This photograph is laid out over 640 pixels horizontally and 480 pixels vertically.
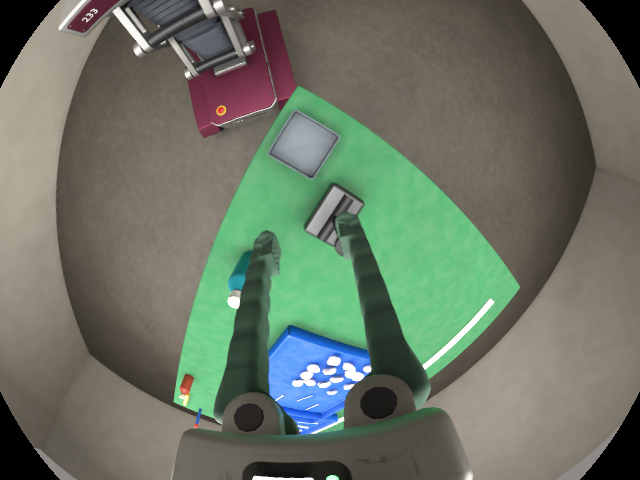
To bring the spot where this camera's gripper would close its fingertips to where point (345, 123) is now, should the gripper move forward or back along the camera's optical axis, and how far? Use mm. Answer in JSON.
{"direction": "forward", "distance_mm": 269}

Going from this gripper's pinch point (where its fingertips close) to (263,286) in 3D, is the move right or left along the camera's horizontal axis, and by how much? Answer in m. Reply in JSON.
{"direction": "left", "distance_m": 0.020}

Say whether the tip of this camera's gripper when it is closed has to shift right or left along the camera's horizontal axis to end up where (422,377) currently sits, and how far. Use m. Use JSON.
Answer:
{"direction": "right", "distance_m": 0.038}

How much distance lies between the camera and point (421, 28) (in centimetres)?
78.6

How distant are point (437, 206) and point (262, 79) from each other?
864 millimetres

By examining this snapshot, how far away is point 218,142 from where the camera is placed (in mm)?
1051

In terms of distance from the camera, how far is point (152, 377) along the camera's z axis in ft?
6.791

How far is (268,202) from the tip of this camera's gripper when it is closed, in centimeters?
36.3

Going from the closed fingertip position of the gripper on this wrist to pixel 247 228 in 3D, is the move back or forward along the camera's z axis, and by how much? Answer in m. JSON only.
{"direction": "forward", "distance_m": 0.355}

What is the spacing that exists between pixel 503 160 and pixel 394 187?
1.529 metres

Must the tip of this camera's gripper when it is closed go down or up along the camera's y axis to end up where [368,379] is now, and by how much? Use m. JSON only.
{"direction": "down", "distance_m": 0.041}

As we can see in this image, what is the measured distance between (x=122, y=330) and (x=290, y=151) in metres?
2.945

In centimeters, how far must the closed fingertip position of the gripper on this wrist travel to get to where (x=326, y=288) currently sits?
47.1

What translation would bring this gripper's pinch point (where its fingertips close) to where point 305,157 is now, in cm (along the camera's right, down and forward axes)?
(-2.3, -18.6, 29.2)

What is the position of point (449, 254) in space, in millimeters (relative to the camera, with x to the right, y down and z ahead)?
(424, 47, 608)

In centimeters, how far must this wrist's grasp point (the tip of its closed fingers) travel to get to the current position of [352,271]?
45.1

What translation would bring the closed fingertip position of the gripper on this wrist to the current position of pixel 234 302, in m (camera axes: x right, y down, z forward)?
(-0.165, 0.131, 0.226)

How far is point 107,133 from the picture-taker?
87.3cm

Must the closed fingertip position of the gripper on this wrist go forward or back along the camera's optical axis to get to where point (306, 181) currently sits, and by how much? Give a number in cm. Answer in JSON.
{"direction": "forward", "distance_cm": 31.9}

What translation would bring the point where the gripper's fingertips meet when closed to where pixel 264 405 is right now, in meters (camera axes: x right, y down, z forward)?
(-0.005, 0.049, -0.128)
